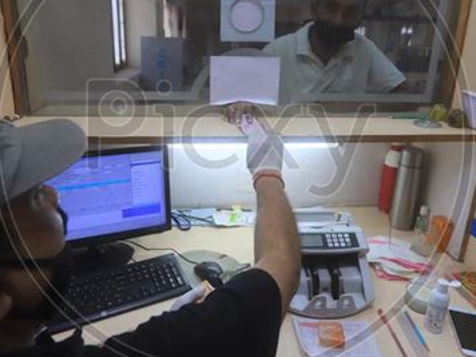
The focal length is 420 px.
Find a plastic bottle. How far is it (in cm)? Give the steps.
Pixel: (389, 177)
Edge pixels: (383, 211), (396, 143)
Span in pixels = sqrt((396 - 383)**2 + (211 - 143)**2) = 69 px
Actual span ~ 21.0 cm
Distance = focal length * actual span / span in pixels = 420 * 21.0 / 69 = 127.8 cm
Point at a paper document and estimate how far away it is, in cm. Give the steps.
Pixel: (350, 348)
Edge pixels: (296, 333), (380, 352)
Span in pixels = sqrt((380 - 296)**2 + (352 - 333)**2) = 86 px
Actual span ~ 17.4 cm
Distance = focal length * actual span / span in pixels = 420 * 17.4 / 86 = 85.0 cm
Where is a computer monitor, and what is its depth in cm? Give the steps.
Pixel: (115, 195)
Edge pixels: (67, 213), (167, 175)
Span in pixels = sqrt((167 - 67)**2 + (213 - 175)**2) = 107 px
Actual span ~ 26.2 cm
Distance = focal length * actual span / span in pixels = 420 * 26.2 / 107 = 102.8 cm
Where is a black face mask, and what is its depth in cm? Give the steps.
Pixel: (54, 285)
Edge pixels: (30, 318), (67, 215)
Span in pixels = sqrt((67 - 30)**2 + (318 - 215)**2) = 109 px
Actual span ~ 16.3 cm
Distance = focal length * actual span / span in pixels = 420 * 16.3 / 109 = 62.8 cm
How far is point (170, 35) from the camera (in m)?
1.123
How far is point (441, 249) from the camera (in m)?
1.140
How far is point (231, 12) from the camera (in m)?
1.088
